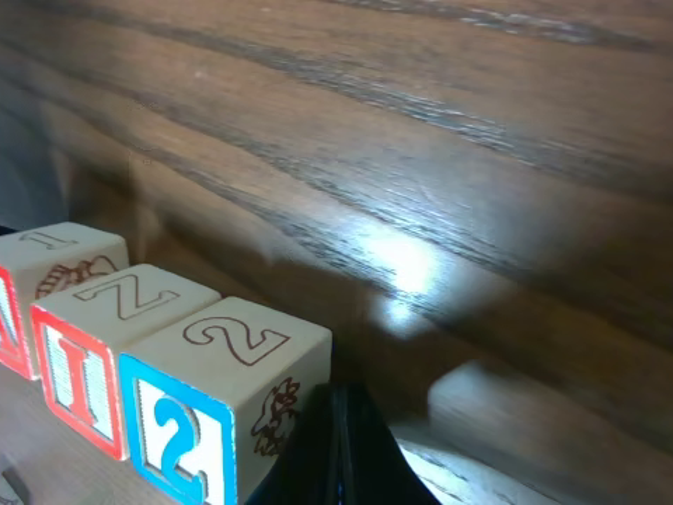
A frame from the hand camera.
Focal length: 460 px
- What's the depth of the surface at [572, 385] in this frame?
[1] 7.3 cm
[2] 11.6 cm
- 1
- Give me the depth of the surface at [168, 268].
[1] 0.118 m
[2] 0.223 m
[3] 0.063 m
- 1
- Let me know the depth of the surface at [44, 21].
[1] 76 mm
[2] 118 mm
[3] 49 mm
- 2
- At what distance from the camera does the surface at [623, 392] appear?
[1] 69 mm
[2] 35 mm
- 1
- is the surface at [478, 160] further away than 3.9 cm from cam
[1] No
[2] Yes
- 2
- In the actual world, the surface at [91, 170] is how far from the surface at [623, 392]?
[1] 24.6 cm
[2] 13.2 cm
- 2
